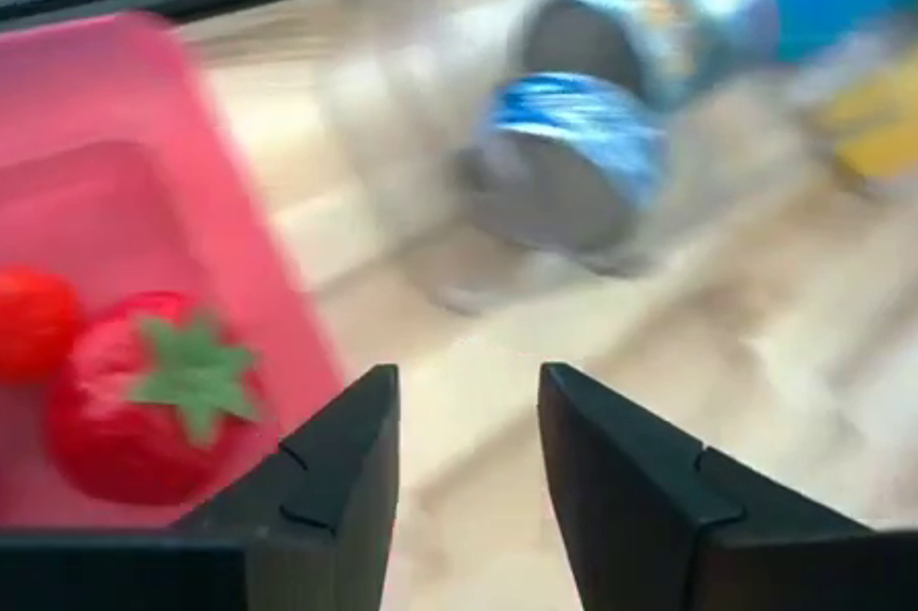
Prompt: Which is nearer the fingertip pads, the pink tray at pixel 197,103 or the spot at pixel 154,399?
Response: the spot at pixel 154,399

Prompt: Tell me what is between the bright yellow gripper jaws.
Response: The gripper jaws are black rather than yellow, and only the light surface shows between them.

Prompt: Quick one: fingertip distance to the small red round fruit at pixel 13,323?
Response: ~15.5 centimeters

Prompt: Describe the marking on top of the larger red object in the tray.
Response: It has a green, star-shaped leafy top.

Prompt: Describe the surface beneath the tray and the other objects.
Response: It is a light, wood-like surface with tan and brown streaks.

